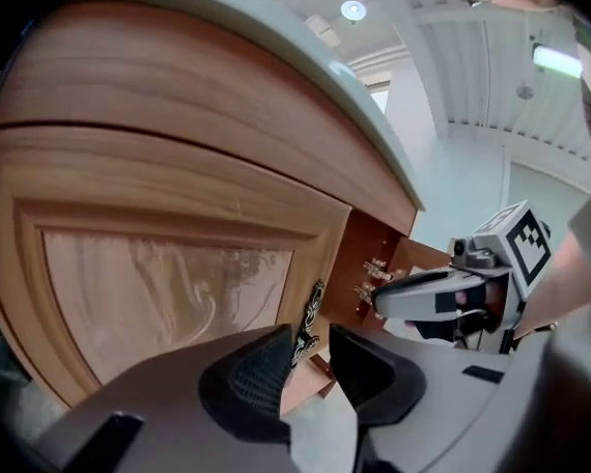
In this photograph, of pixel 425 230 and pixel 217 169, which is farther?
pixel 425 230

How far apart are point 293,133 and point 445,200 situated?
9.335 feet

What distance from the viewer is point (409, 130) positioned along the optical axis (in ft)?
7.044

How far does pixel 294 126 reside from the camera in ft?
0.297

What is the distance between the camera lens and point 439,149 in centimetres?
178.3

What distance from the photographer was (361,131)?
126 millimetres

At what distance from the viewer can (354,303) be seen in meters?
0.418

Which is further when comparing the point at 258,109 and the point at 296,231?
the point at 296,231

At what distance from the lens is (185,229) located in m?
0.078

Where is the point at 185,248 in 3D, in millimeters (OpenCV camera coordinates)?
(-64, 6, 81)

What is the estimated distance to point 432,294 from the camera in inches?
4.05

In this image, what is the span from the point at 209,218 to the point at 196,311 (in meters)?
0.065

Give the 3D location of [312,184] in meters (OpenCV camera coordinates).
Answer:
(0.013, -0.041, 0.118)

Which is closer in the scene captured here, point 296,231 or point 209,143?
point 209,143

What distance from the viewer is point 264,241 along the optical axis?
11.7 cm

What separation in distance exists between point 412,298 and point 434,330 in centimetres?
8.6

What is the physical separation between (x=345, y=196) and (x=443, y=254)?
29.8 cm

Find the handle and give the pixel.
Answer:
(312, 315)
